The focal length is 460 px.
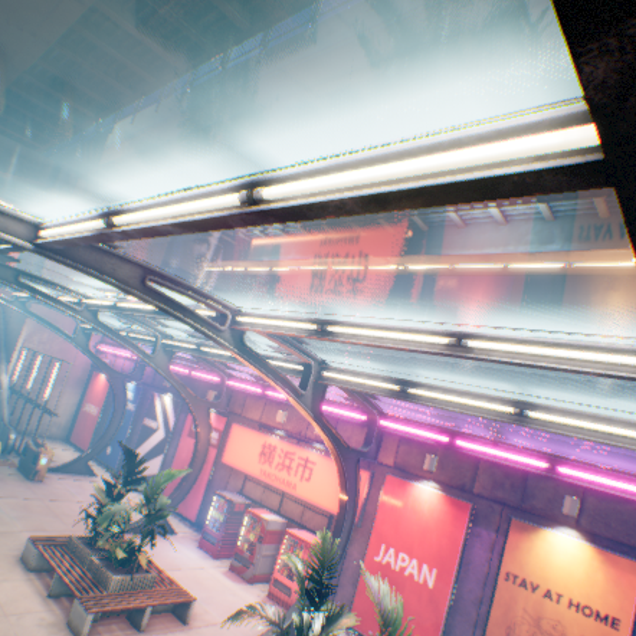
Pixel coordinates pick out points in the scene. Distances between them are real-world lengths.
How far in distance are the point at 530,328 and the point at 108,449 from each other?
28.4m

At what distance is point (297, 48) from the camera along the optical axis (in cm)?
1640

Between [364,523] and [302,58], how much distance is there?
1492 centimetres

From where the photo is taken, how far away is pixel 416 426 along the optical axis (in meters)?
12.2

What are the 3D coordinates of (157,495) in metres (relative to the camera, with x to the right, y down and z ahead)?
(-3.78, 4.19, 10.38)

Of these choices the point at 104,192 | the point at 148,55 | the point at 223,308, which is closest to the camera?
the point at 223,308

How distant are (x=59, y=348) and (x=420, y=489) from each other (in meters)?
23.2

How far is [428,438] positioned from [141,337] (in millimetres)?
10667

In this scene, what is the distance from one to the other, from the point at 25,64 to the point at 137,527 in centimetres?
1579

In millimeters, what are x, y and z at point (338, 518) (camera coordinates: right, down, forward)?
(563, 5522, 12163)

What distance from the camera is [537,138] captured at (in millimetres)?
2041

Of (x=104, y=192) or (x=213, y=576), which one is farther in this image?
(x=104, y=192)

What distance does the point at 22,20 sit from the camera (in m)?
13.5

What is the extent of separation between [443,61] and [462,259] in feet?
29.5

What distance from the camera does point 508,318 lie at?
34321 millimetres

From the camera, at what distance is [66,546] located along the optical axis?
11264 millimetres

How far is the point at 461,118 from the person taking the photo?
14.9 m

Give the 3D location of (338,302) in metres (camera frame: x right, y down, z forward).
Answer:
(1.99, -1.30, 45.48)

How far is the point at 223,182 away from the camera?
77.2ft

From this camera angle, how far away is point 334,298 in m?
46.0

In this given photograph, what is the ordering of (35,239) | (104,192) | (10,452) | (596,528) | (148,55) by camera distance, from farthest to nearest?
1. (104,192)
2. (10,452)
3. (148,55)
4. (596,528)
5. (35,239)

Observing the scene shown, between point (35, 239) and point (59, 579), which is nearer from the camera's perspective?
point (35, 239)
